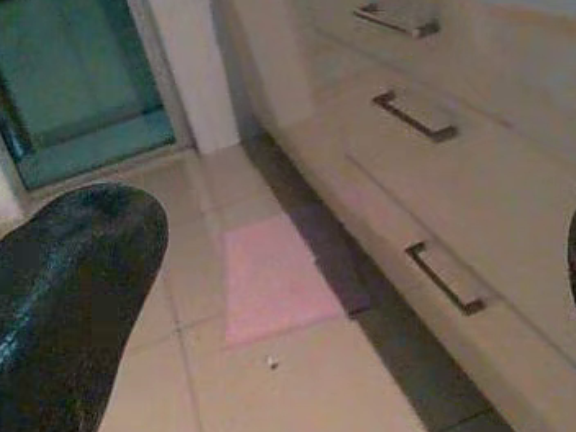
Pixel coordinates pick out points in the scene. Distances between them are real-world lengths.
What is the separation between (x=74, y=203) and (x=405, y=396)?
1.151 metres

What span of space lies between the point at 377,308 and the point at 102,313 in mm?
1333

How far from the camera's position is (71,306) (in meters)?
0.074

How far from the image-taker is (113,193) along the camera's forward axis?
0.094 meters

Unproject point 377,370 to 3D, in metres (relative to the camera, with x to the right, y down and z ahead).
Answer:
(0.164, 0.282, 1.240)

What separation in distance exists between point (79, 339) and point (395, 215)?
3.436 feet

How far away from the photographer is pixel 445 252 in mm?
941

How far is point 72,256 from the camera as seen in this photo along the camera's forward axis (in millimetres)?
76

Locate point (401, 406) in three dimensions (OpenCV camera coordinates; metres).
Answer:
(0.194, 0.323, 1.154)

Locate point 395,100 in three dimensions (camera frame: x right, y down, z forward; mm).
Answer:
(146, -157, 890)

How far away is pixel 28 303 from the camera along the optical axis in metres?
0.069

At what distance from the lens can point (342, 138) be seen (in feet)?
4.028

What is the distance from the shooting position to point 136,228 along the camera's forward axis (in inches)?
3.68

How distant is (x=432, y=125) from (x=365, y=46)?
18.3 cm

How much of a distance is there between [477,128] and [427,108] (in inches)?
4.51

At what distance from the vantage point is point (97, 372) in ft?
0.269

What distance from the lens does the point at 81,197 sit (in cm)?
9.0
